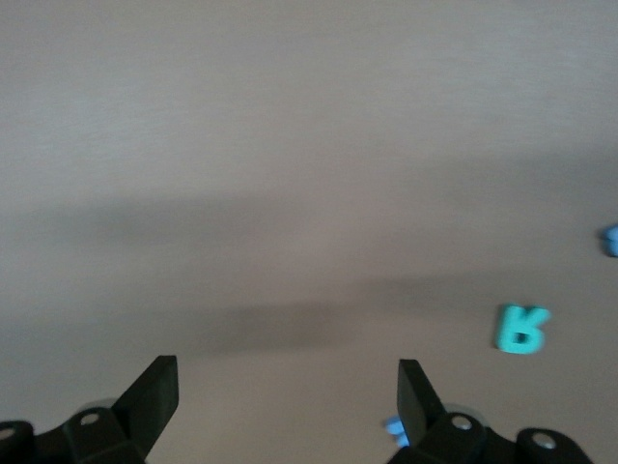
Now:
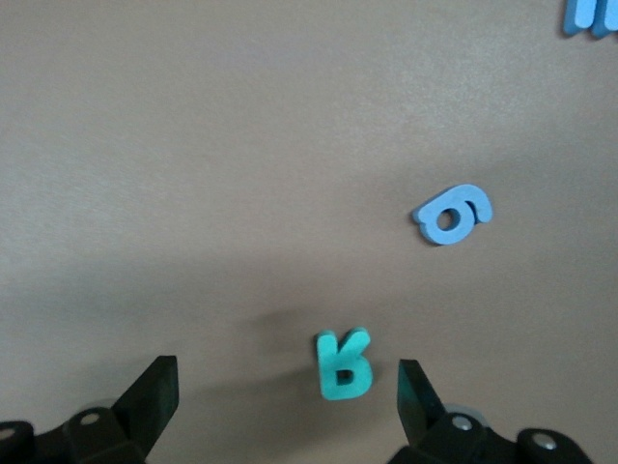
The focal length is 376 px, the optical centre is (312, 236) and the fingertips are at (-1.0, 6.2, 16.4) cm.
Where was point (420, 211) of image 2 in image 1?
[613, 230]
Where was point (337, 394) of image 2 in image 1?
[512, 349]
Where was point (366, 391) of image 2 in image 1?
[538, 350]
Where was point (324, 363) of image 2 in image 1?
[507, 325]
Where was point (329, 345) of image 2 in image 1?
[517, 314]
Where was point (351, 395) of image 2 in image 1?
[525, 352]
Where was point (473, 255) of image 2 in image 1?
out of view
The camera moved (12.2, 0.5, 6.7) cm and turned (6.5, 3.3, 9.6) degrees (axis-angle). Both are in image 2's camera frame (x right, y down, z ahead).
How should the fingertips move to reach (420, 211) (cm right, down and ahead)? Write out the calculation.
Match in image 1: (613, 230)
Lens distortion: small
Without the rotation = (613, 230) rotated by (-6.5, -3.3, -9.6) degrees = (577, 226)
Parallax in x = 577 - 420 = 157 px
Pixels from centre = 577 - 312 = 265 px
Depth = (focal length × move right - pixels from centre × move ahead) / parallax = (376 × 12.2 - 265 × 6.7) / 157 = (4587.2 - 1775.5) / 157 = 2811.7 / 157 = 17.9 cm
Right of the camera = (x - centre x) × depth / focal length = (420 - 312) × 17.9 / 376 = 5.1 cm
Down from the camera = (y - centre y) × depth / focal length = (211 - 236) × 17.9 / 376 = -1.2 cm
From the fingertips = (right, down, depth) - fingertips = (5.1, -1.2, 17.9) - (-1.0, 6.2, 16.4) = (6.1, -7.4, 1.5) cm
Is that point where the fingertips would close? no
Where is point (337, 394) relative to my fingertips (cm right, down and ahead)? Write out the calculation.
Match in image 1: (512, 349)
Lens distortion: small
Without the rotation = (512, 349) rotated by (-6.5, -3.3, -9.6) degrees = (511, 359)
Parallax in x = 511 - 337 = 174 px
Pixels from centre = 511 - 312 = 199 px
Depth = (focal length × move right - pixels from centre × move ahead) / parallax = (376 × 12.2 - 199 × 6.7) / 174 = (4587.2 - 1333.3) / 174 = 3253.9 / 174 = 18.7 cm
Right of the camera = (x - centre x) × depth / focal length = (337 - 312) × 18.7 / 376 = 1.2 cm
Down from the camera = (y - centre y) × depth / focal length = (394 - 236) × 18.7 / 376 = 7.9 cm
From the fingertips = (right, down, depth) - fingertips = (1.2, 7.9, 18.7) - (-1.0, 6.2, 16.4) = (2.2, 1.7, 2.3) cm
Is that point where the fingertips would close? no
